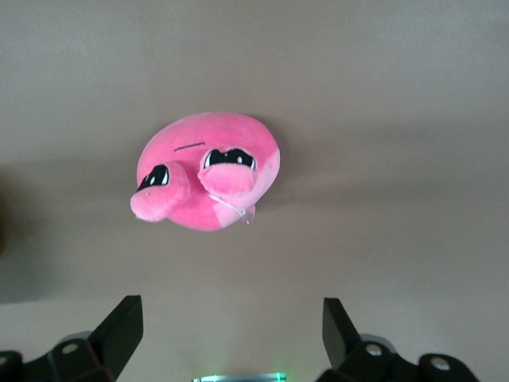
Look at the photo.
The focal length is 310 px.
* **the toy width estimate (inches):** 7
